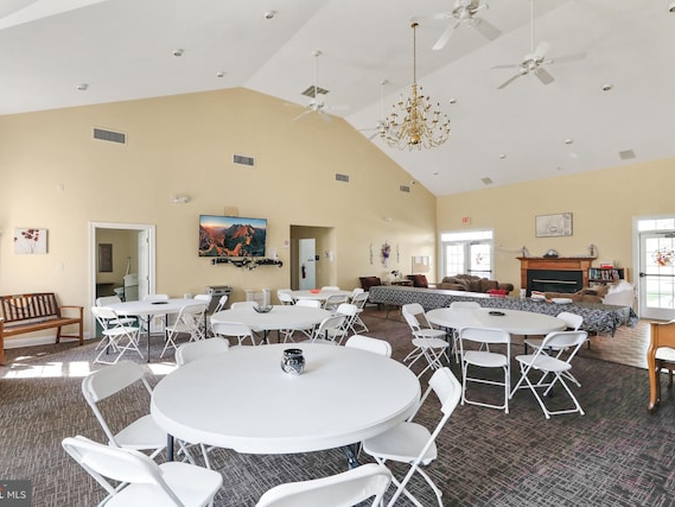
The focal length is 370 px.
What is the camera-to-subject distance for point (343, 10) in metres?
5.02

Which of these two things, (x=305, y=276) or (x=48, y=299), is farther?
(x=305, y=276)

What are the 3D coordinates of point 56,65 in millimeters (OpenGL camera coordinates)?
(-3584, 2386, -4605)

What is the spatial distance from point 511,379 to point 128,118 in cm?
717

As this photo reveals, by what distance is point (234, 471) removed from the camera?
7.71ft

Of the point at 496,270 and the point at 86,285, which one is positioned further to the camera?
the point at 496,270

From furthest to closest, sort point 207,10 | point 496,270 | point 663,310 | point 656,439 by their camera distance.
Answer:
point 496,270 > point 663,310 > point 207,10 > point 656,439

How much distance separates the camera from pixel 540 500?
7.01 ft

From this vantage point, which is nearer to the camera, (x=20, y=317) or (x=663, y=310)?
(x=20, y=317)

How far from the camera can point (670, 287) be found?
8.01m

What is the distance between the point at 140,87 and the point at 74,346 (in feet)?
14.1

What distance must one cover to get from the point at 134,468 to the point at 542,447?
107 inches

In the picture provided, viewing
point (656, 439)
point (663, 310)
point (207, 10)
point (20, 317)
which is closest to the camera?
point (656, 439)

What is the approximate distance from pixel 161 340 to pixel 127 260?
13.6 ft

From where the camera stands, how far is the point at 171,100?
22.5 feet

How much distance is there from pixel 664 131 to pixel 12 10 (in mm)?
10114

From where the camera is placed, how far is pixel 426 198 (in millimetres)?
11864

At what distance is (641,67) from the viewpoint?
19.5ft

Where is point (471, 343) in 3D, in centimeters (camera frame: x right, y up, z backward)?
(213, -144, -592)

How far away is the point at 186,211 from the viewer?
709cm

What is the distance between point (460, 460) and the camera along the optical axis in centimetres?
252

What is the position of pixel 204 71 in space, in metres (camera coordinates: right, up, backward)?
(-2.25, 3.06, -6.17)

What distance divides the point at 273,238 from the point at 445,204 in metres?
6.29
